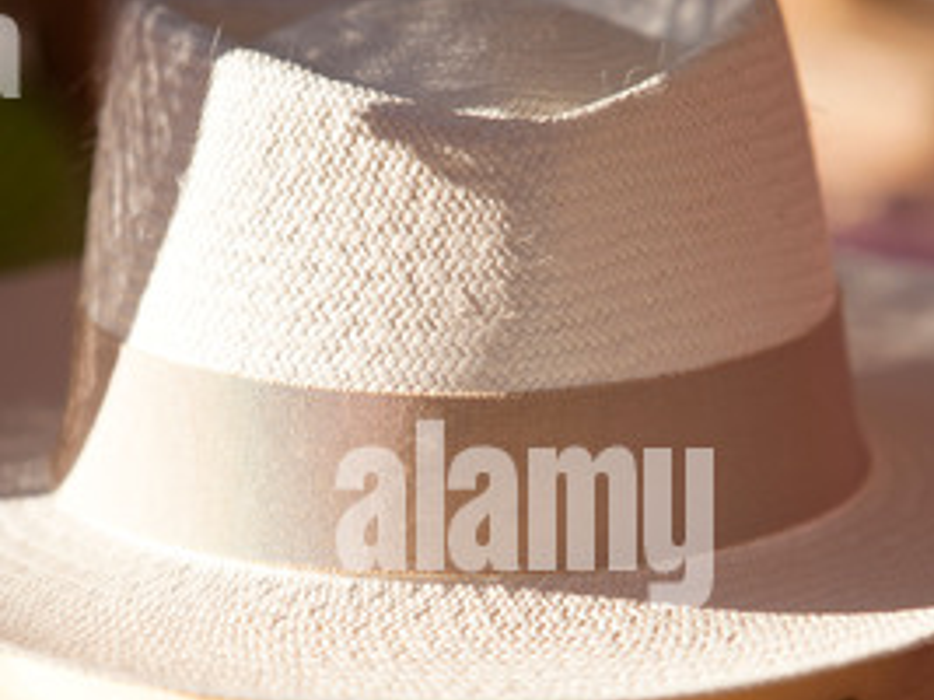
The actual length of the hat band located at x=463, y=463 is close to 7.4 inches.
The span of the hat band located at x=463, y=463 from edge to edge is 1.6 inches.
The 3D distance between the hat band located at x=463, y=463 and the hat crown located at x=463, y=187 comes to 2.5 inches.
From where the picture was taken, the hat band located at x=463, y=463 is about 37.1 inches away.
Measured from the camera, the hat crown located at x=463, y=187 is 37.1 inches away.
